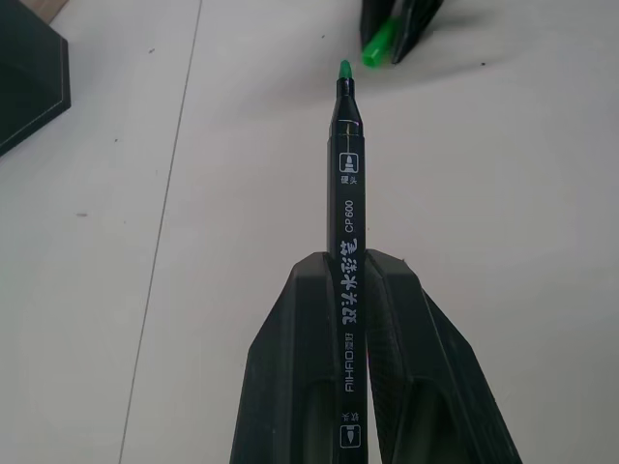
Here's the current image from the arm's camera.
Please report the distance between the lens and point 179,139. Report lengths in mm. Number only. 314
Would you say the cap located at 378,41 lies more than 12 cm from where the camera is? Yes.
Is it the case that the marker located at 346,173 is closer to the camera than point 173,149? Yes.
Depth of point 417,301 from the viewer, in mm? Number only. 72
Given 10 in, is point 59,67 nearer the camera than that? No.
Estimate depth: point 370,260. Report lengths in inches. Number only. 3.6
